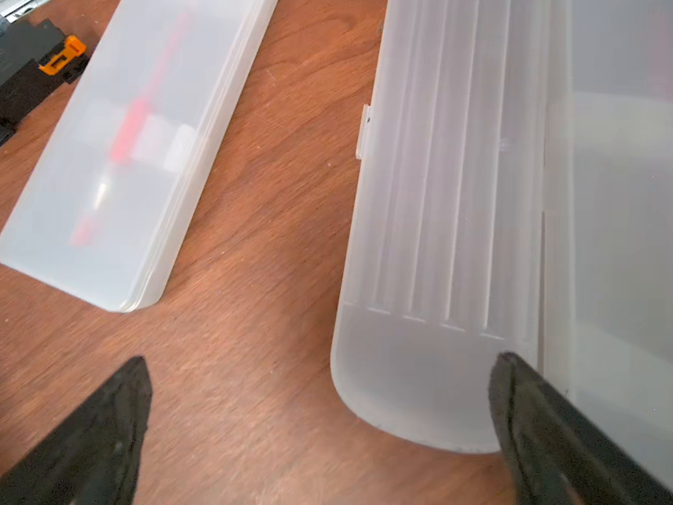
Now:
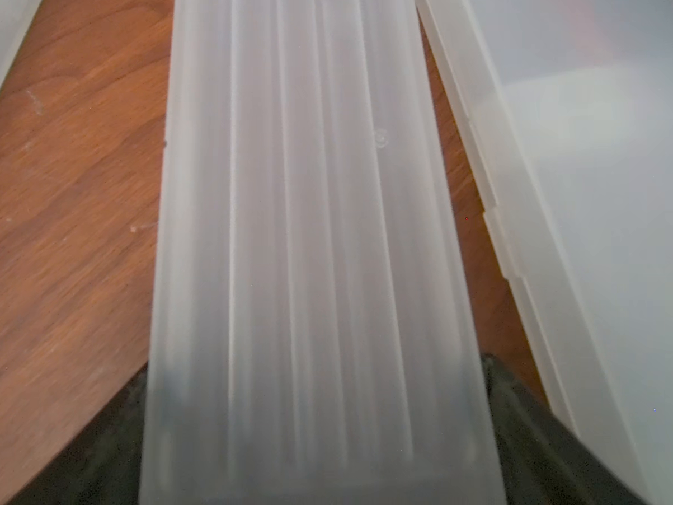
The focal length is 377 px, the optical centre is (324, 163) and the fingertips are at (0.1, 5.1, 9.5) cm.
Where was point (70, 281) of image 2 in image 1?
[292, 188]
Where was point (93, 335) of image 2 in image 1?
[306, 220]
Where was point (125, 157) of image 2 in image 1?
[325, 119]
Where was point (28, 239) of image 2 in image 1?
[269, 160]
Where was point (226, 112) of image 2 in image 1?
[400, 102]
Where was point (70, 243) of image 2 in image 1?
[293, 166]
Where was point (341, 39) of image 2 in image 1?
[489, 67]
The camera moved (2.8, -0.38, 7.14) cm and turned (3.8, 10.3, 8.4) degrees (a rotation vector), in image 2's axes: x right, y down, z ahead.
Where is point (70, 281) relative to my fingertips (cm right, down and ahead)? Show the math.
Same point in image 1: (292, 188)
Lens distortion: small
Corrected for the turn = (292, 188) rotated by (-3.8, -10.3, -8.4) degrees = (228, 224)
Parallax in x = 228 - 70 = 158 px
Pixels from centre = 228 - 324 = -96 px
Depth = (focal length * move right - pixels from centre * move ahead) / parallax = (377 * 2.8 - (-96) * 7.14) / 158 = (1055.6 - (-685.44)) / 158 = 1741.04 / 158 = 11.0 cm
Right of the camera ≈ -7.4 cm
Down from the camera ≈ 3.2 cm
Offset = (right, down, depth) - fingertips = (-7.4, 3.2, 11.0) - (0.1, 5.1, 9.5) = (-7.5, -1.9, 1.5) cm
Between the fingers? no
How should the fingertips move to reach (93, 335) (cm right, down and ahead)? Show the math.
Same point in image 1: (306, 220)
Lens distortion: small
Corrected for the turn = (306, 220) rotated by (-3.8, -10.3, -8.4) degrees = (247, 255)
Parallax in x = 247 - 93 = 154 px
Pixels from centre = 247 - 324 = -77 px
Depth = (focal length * move right - pixels from centre * move ahead) / parallax = (377 * 2.8 - (-77) * 7.14) / 154 = (1055.6 - (-549.78)) / 154 = 1605.38 / 154 = 10.4 cm
Right of the camera ≈ -6.3 cm
Down from the camera ≈ 4.5 cm
Offset = (right, down, depth) - fingertips = (-6.3, 4.5, 10.4) - (0.1, 5.1, 9.5) = (-6.4, -0.6, 0.9) cm
Between the fingers? no
